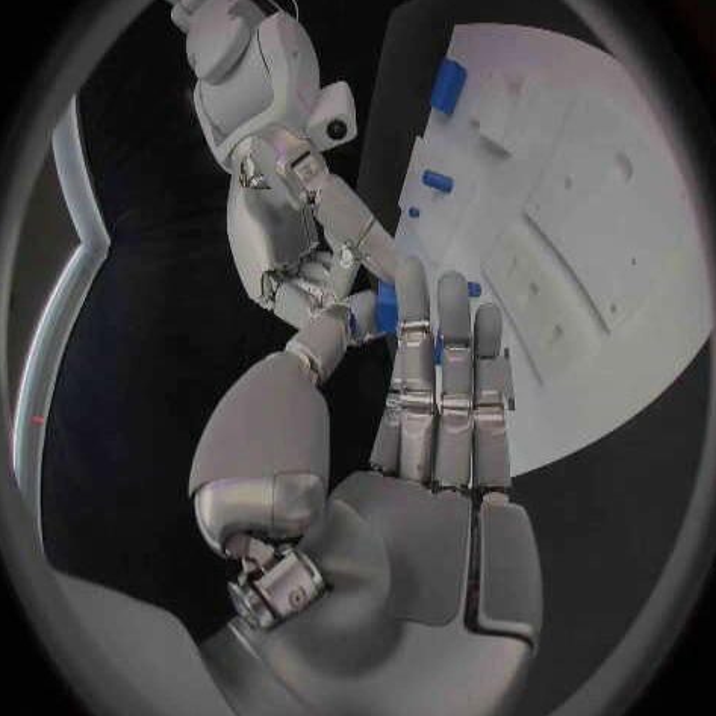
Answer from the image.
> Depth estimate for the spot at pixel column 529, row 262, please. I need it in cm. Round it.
13 centimeters
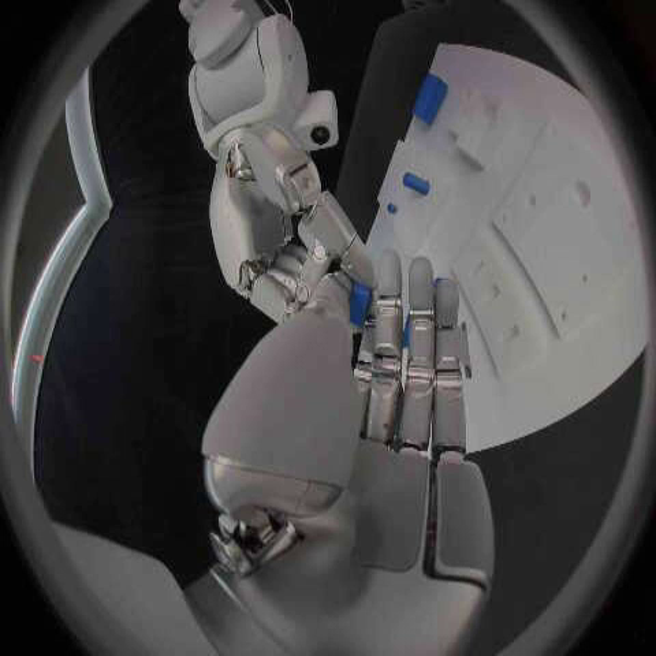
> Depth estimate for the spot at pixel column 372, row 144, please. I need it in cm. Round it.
36 centimeters
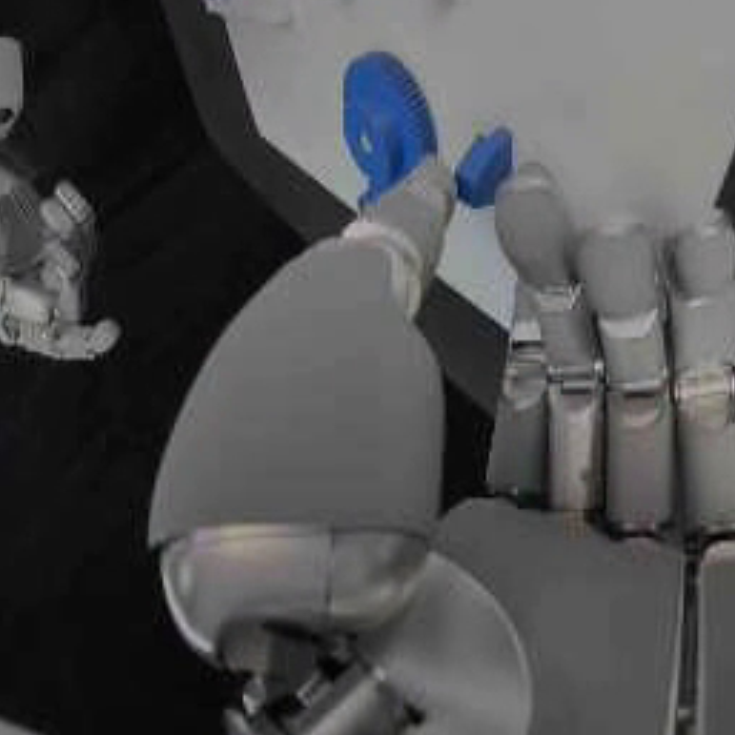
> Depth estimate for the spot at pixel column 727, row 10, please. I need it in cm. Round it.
5 centimeters
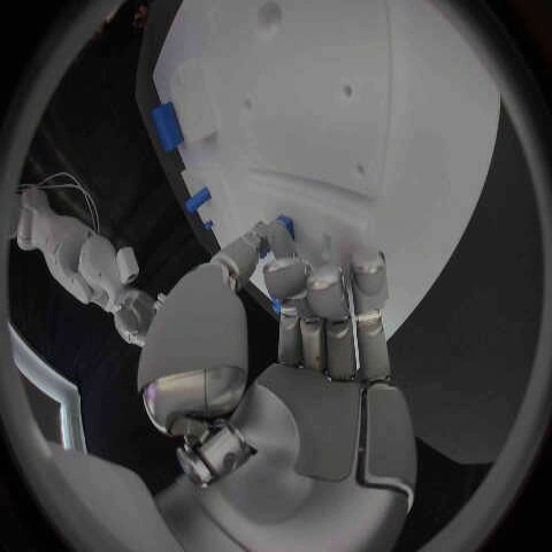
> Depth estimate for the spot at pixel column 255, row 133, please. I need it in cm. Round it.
9 centimeters
